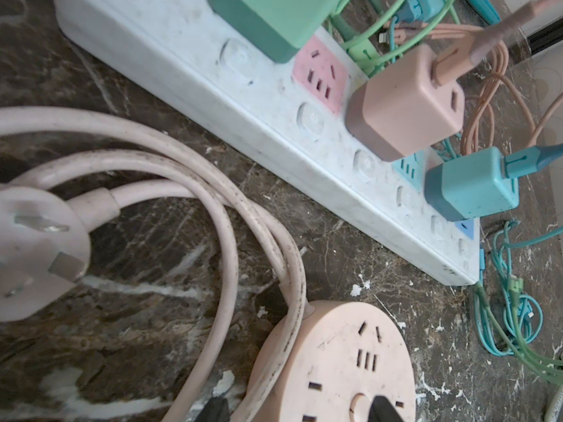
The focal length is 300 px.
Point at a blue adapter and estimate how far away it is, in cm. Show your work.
Location: (473, 185)
Endpoints: (502, 155), (516, 206)
Size in pixels = sqrt((516 - 502)^2 + (206 - 155)^2) = 53 px
Actual size: about 3.3 cm
Distance from the camera = focal length * actual size / size in pixels = 300 * 3.3 / 53 = 18.7 cm
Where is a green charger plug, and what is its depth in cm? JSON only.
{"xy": [275, 12], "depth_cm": 11.6}
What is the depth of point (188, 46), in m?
0.113
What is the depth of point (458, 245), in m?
0.234
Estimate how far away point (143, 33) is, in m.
0.104
